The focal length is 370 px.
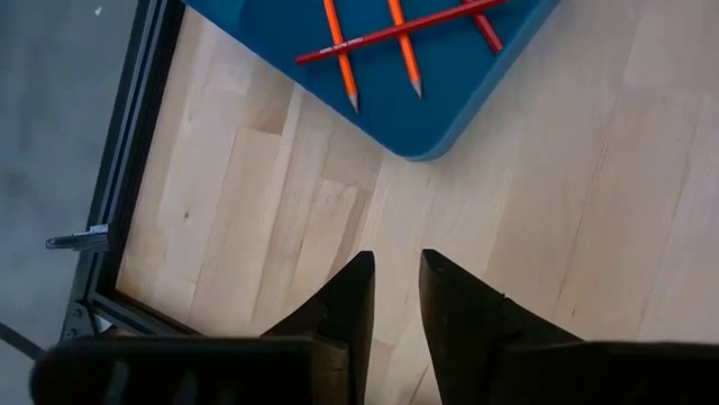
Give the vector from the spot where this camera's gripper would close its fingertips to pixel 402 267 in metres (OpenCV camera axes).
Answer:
(0.020, 0.027, 0.161)

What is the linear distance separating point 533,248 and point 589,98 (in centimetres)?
10.4

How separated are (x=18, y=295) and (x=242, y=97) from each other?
89.25 inches

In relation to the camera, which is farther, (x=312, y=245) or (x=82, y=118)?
(x=82, y=118)

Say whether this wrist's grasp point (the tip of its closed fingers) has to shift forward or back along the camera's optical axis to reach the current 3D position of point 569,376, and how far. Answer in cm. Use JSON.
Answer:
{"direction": "back", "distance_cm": 7.0}

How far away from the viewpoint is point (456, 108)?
262 millimetres

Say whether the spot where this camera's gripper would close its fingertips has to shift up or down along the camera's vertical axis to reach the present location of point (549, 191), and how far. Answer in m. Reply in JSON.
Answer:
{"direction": "up", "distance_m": 0.028}

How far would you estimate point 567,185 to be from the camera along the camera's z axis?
236 mm

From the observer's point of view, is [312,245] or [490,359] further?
[312,245]

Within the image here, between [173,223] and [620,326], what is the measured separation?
1.212 feet

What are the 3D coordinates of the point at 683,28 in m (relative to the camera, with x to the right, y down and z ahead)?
(0.195, -0.107, 0.219)

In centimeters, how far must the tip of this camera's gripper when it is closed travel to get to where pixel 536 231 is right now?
16.9

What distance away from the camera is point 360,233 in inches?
11.17

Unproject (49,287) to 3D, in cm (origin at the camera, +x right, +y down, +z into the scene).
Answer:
(-151.0, 39.5, 173.7)

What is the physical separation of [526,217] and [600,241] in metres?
0.046

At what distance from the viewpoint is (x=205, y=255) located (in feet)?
1.097

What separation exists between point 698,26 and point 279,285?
0.335m

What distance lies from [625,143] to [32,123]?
250.0cm

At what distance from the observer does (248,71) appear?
32.8 cm

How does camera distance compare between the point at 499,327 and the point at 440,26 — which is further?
the point at 440,26

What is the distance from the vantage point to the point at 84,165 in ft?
5.567

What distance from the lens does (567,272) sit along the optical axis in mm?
234

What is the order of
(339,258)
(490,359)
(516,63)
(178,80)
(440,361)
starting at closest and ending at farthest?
1. (490,359)
2. (440,361)
3. (516,63)
4. (339,258)
5. (178,80)

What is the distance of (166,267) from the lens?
0.349 m

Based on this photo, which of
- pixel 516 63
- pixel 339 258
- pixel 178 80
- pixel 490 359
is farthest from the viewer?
pixel 178 80

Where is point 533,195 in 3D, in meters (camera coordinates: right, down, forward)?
(0.114, -0.007, 0.243)

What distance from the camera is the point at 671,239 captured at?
0.216 meters
